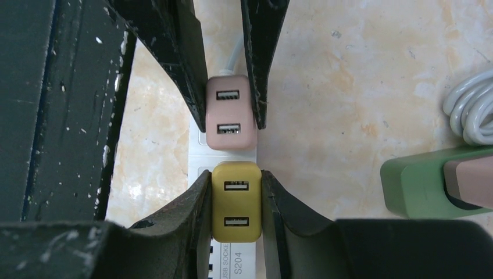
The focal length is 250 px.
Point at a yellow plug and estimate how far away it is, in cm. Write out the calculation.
Pixel: (236, 175)
Edges: (236, 161), (236, 242)
Size in pixels = 242 − 161 = 81 px
True size ≈ 4.0 cm
Depth = focal length × true size ÷ size in pixels = 250 × 4.0 ÷ 81 = 12.3 cm
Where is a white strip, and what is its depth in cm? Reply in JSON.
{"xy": [231, 260], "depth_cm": 17.4}
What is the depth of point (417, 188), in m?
0.180
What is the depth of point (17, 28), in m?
0.209
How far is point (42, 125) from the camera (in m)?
0.214
